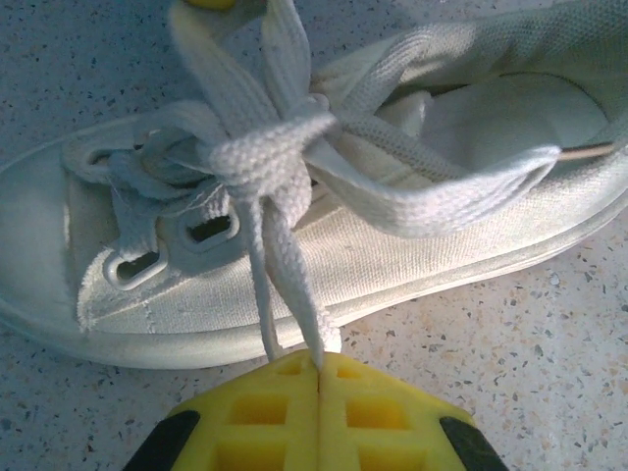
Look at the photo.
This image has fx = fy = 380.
**displacement to the shoe at pixel x=221, y=230, fingertip origin, gripper axes
Measure in inches.**
1.1 inches left; 0.9 inches up; 1.2 inches forward

